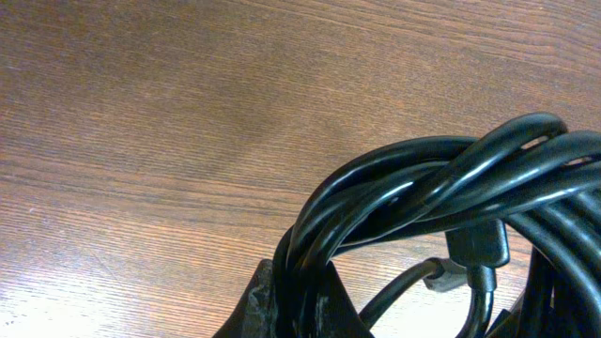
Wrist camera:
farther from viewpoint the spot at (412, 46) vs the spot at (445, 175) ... The spot at (412, 46).
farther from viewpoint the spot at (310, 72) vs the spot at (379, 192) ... The spot at (310, 72).
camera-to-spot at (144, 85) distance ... 22.8 centimeters.
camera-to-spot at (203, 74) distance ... 23.1 centimeters.
